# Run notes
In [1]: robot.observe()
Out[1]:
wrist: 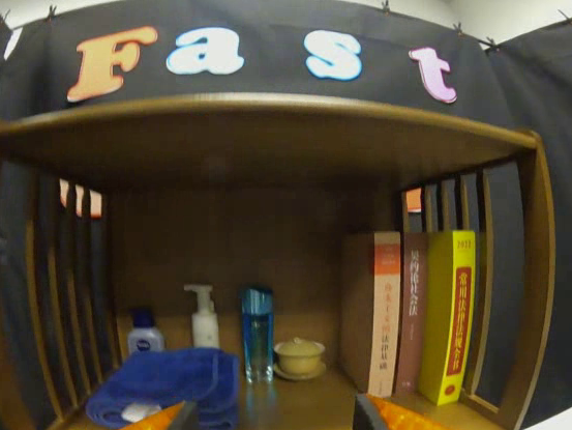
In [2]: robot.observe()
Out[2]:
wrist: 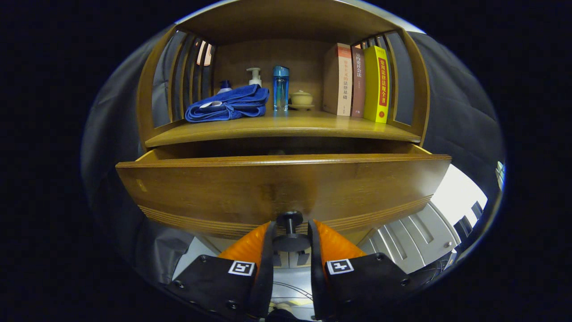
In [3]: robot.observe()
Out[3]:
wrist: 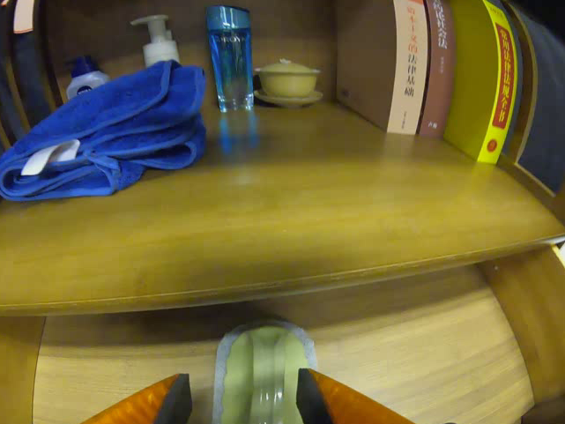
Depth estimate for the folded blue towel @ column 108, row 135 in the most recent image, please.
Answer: 17.1 centimetres
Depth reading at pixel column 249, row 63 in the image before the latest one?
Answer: 39.2 centimetres
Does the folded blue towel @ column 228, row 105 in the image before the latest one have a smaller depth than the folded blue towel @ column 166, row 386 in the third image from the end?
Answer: yes
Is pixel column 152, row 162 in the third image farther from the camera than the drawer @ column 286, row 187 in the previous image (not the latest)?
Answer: yes
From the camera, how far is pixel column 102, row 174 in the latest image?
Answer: 17.4 centimetres
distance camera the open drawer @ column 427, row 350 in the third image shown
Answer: 21.5 centimetres
